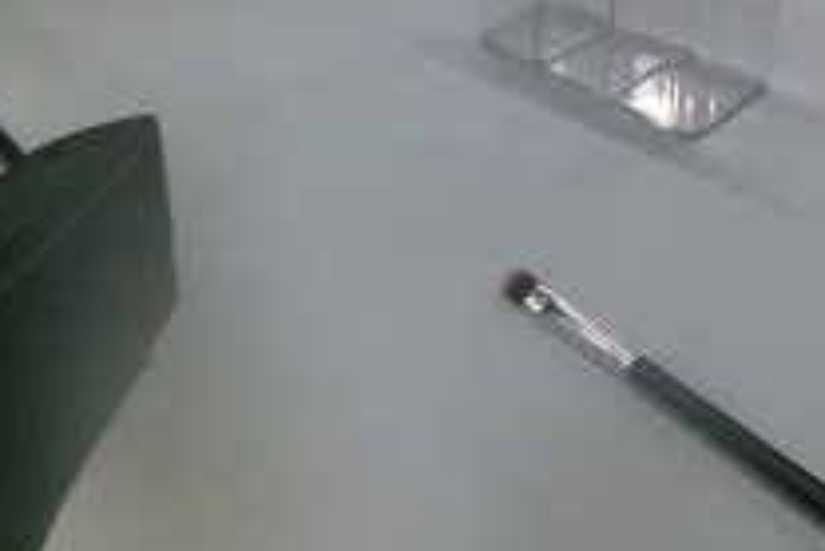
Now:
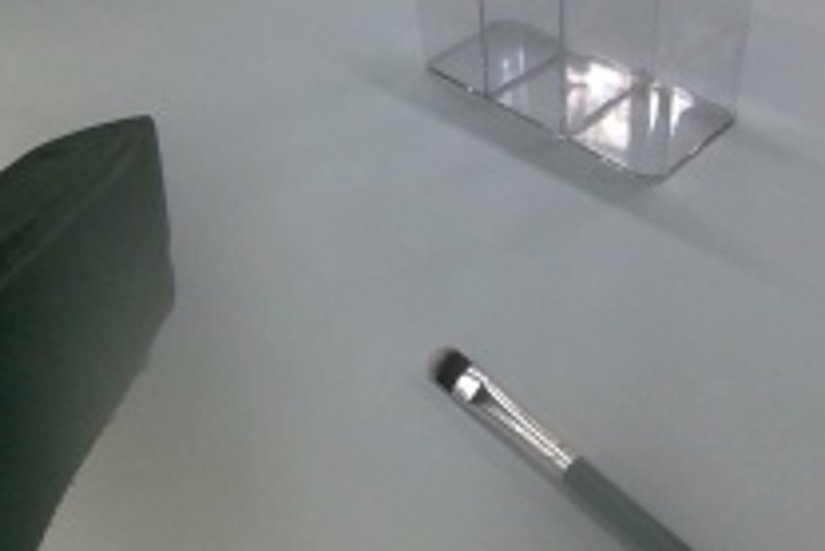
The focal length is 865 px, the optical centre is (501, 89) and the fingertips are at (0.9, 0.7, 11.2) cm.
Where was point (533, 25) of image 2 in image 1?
[577, 5]
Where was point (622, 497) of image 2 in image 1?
[683, 389]
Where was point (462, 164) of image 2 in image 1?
[515, 123]
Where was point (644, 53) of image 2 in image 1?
[685, 26]
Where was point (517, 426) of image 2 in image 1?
[584, 331]
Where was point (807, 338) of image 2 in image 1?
out of view
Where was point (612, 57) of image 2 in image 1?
[655, 30]
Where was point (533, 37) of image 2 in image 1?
[578, 15]
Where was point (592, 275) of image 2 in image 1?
[641, 215]
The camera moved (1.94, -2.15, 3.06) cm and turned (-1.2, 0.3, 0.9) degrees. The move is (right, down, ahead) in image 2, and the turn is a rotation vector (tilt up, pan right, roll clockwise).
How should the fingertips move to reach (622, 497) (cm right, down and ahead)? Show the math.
Match in image 1: (683, 389)
Lens distortion: small
With the camera's turn undone = (683, 389) rotated by (1.2, -0.3, -0.9) degrees = (682, 366)
Shift in y = 366 - 497 = -131 px
Pixels from centre = 366 - 89 = 277 px
Depth = (focal length · move down - pixels from centre · move ahead) / shift = (865 · (-2.15) - 277 · 3.06) / (-131) = (-1859.75 - 847.62) / (-131) = -2707.37 / (-131) = 20.7 cm
Right of the camera = (x - centre x) · depth / focal length = (622 - 501) · 20.7 / 865 = 2.9 cm
Down from the camera = (y - centre y) · depth / focal length = (497 - 89) · 20.7 / 865 = 9.8 cm
Offset = (right, down, depth) - fingertips = (2.9, 9.8, 20.7) - (0.9, 0.7, 11.2) = (2.0, 9.1, 9.5) cm
Is that point where the fingertips would close? no
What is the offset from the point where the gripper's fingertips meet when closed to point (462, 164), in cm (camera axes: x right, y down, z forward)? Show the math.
Match in image 1: (515, 123)
Lens distortion: small
With the camera's turn undone = (515, 123) rotated by (1.2, -0.3, -0.9) degrees = (511, 105)
Shift in y = 105 - 164 = -59 px
Pixels from centre = 105 - 89 = 16 px
Depth = (focal length · move down - pixels from centre · move ahead) / shift = (865 · (-2.15) - 16 · 3.06) / (-59) = (-1859.75 - 48.96) / (-59) = -1908.71 / (-59) = 32.4 cm
Right of the camera = (x - centre x) · depth / focal length = (462 - 501) · 32.4 / 865 = -1.5 cm
Down from the camera = (y - centre y) · depth / focal length = (164 - 89) · 32.4 / 865 = 2.8 cm
Offset = (right, down, depth) - fingertips = (-1.5, 2.8, 32.4) - (0.9, 0.7, 11.2) = (-2.4, 2.1, 21.2) cm
Is that point where the fingertips would close? no
